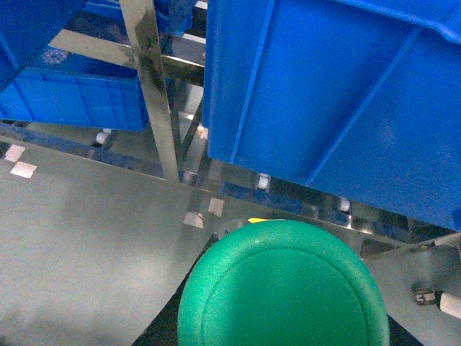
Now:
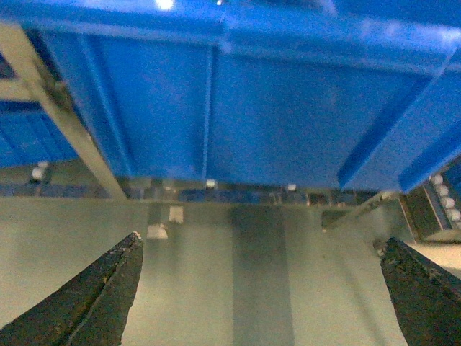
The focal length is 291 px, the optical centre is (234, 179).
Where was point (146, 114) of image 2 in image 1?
[276, 101]
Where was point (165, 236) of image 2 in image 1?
[201, 226]
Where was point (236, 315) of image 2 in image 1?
hidden
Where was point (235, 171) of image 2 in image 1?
[338, 181]
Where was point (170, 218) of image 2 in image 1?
[209, 209]
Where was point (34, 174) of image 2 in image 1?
[98, 138]
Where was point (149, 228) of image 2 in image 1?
[187, 214]
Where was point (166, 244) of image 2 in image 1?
[201, 234]
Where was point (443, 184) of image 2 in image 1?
out of view
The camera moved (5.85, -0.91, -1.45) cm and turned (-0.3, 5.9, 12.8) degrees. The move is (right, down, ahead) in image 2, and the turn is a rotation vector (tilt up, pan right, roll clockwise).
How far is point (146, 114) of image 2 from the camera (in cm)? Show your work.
In image 1: (276, 101)
Lens distortion: small
Corrected for the turn = (276, 101) rotated by (0.3, -5.9, -12.8) degrees = (228, 96)
Parallax in x = 228 - 146 = 82 px
Pixels from centre = 228 - 234 = -6 px
Depth = (focal length * move right - pixels from centre * move ahead) / parallax = (291 * 5.85 - (-6) * (-1.45)) / 82 = (1702.35 - 8.7) / 82 = 1693.65 / 82 = 20.7 cm
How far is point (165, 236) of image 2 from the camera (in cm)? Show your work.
In image 1: (201, 226)
Lens distortion: small
Corrected for the turn = (201, 226) rotated by (0.3, -5.9, -12.8) degrees = (182, 235)
Parallax in x = 182 - 165 = 17 px
Pixels from centre = 182 - 234 = -52 px
Depth = (focal length * move right - pixels from centre * move ahead) / parallax = (291 * 5.85 - (-52) * (-1.45)) / 17 = (1702.35 - 75.4) / 17 = 1626.95 / 17 = 95.7 cm
